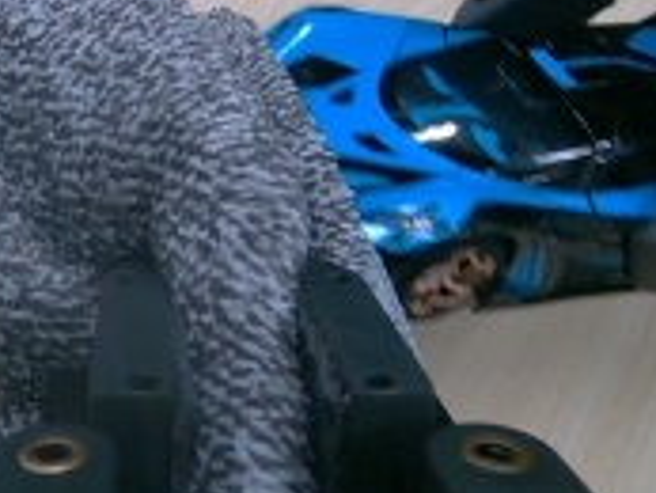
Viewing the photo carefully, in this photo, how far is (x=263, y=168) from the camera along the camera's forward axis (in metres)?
0.10

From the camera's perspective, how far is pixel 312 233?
4.05 inches

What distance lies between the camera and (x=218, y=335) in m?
0.09

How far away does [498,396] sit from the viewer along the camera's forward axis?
0.25 meters

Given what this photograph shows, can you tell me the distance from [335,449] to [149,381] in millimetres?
18

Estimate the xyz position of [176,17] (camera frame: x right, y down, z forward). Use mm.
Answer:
(-21, -32, 115)

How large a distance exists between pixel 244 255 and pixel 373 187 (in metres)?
0.06

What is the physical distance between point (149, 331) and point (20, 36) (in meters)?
0.05

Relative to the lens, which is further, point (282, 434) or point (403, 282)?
point (403, 282)

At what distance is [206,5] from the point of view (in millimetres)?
319

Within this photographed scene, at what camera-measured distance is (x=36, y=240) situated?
0.10m

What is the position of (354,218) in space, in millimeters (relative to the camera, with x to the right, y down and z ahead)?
(3, -4, 112)

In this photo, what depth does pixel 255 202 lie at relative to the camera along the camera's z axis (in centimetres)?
9.4

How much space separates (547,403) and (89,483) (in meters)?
0.21

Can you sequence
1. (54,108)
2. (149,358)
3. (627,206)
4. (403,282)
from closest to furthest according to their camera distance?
(149,358) < (54,108) < (403,282) < (627,206)

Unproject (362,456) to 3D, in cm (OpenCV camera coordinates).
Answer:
(0.3, 1.9, 7.4)

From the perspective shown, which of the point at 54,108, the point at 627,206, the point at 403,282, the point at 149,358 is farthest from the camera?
the point at 627,206

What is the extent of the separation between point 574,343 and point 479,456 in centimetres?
21.1

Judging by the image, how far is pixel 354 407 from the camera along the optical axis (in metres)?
0.07

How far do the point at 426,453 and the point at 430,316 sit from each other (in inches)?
3.13

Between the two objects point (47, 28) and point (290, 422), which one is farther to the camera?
point (47, 28)

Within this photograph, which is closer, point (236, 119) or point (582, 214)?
point (236, 119)

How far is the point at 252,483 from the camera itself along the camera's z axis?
0.08m
